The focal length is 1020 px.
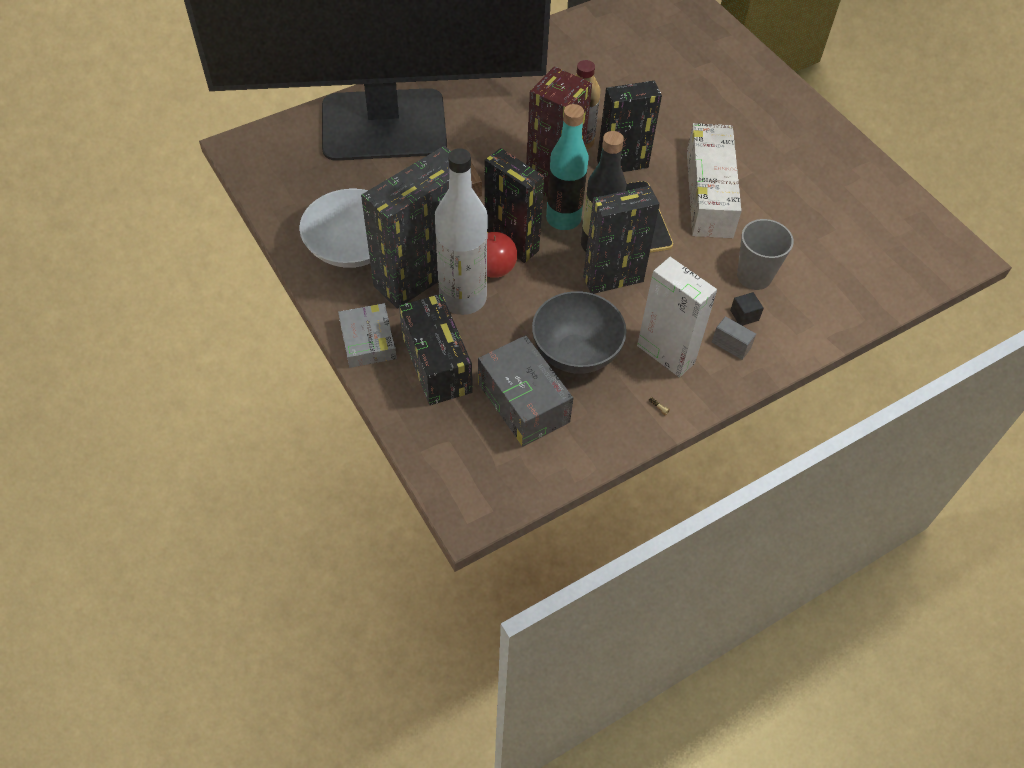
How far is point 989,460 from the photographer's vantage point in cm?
232.1

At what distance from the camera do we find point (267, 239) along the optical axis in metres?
1.687

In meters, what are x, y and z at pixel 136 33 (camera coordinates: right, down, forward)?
(-1.132, -1.057, 3.080)

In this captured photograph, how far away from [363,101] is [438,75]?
180 millimetres

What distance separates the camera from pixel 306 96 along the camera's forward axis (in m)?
2.943

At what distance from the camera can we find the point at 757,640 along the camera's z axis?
2072 mm

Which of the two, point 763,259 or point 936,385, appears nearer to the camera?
point 936,385

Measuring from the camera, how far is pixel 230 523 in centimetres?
218.7

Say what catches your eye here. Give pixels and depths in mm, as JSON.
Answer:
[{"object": "bowl", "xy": [578, 331], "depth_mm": 1591}]

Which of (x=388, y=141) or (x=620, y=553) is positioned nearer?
(x=388, y=141)

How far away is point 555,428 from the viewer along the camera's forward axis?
1.491 meters

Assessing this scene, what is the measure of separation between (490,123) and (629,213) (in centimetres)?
46.8

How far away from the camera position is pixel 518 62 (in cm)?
175.3

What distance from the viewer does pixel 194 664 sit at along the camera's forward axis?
2.016 metres

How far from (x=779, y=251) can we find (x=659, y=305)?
0.931 ft

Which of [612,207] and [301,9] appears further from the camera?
[301,9]

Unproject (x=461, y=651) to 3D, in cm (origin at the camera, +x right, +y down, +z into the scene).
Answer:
(-10.1, 53.5, 204.4)

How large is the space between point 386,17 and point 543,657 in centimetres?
103.1
